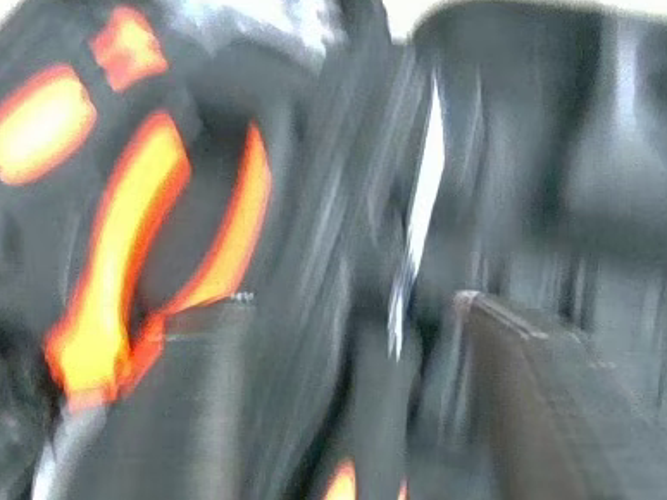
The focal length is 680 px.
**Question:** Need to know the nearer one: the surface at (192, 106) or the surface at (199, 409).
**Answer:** the surface at (199, 409)

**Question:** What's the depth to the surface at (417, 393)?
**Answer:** ~6.6 in

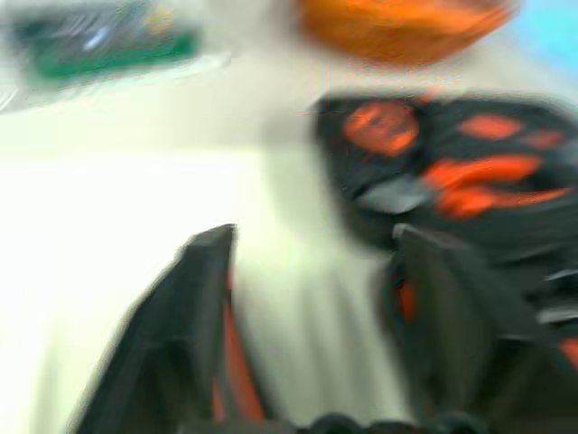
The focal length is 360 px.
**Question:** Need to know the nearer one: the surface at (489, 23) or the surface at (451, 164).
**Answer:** the surface at (451, 164)

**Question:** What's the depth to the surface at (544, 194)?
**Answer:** ~9.0 in

